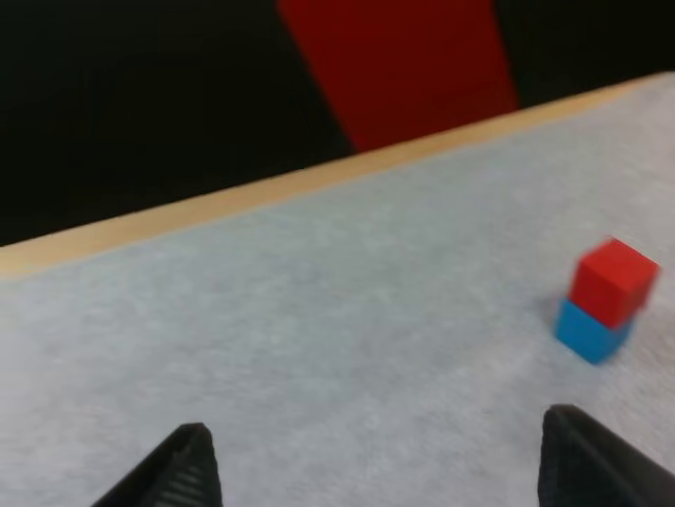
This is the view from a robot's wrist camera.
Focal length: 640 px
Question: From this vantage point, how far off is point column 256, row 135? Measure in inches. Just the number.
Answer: 35.7

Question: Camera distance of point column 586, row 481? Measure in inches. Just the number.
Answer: 3.4

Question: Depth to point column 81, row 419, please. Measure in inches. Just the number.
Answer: 17.6

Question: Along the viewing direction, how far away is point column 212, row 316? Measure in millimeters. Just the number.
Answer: 514

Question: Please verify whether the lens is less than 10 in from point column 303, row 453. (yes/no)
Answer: No.

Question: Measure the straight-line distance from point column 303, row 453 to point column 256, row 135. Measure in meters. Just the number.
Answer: 0.583

